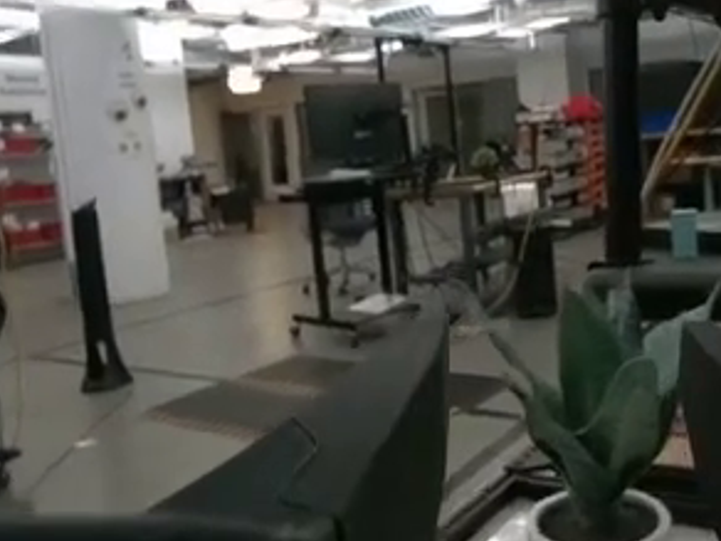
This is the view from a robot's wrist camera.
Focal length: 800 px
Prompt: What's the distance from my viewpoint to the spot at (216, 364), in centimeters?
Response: 436.3 cm

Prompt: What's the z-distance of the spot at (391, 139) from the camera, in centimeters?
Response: 431.7 cm

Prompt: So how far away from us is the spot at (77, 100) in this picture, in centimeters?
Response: 498.1 cm

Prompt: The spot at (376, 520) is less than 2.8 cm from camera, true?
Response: Nope

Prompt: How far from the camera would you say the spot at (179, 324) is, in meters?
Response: 5.315 m

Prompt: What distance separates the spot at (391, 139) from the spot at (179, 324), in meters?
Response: 1.927 m

